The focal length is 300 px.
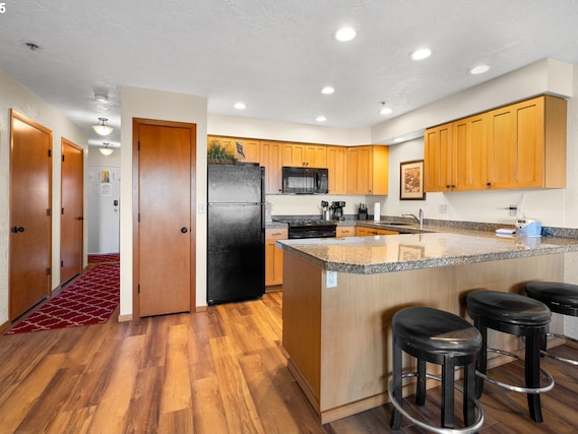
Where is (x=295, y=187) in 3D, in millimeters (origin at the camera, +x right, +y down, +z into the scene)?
(92, -457, 4674)

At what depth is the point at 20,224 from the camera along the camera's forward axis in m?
3.09

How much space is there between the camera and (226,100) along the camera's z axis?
142 inches

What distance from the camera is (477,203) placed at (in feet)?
11.8

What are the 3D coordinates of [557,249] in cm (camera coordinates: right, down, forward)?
(183, 22, 208)

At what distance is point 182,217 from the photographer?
3.35 meters

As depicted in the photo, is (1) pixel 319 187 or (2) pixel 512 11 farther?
(1) pixel 319 187

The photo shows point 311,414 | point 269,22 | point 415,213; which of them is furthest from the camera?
point 415,213

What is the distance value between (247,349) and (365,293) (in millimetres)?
1284

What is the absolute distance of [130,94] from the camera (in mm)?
3119

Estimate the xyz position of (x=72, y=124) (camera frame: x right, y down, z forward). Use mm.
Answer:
(-3308, -1412, 4538)

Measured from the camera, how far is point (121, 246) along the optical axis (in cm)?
310

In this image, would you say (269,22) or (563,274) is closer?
(269,22)

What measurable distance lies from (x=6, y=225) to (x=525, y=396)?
4.43m

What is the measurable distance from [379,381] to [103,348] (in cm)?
223

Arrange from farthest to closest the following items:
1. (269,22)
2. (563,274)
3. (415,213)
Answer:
1. (415,213)
2. (563,274)
3. (269,22)

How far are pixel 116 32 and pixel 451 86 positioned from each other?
317 centimetres

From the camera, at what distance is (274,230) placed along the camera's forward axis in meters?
4.13

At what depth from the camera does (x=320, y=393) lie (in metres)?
1.70

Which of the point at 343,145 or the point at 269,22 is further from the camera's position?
the point at 343,145

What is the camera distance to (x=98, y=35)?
2.19 metres

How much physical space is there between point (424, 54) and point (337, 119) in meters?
2.02

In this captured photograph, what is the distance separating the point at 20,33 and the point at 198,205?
1971mm
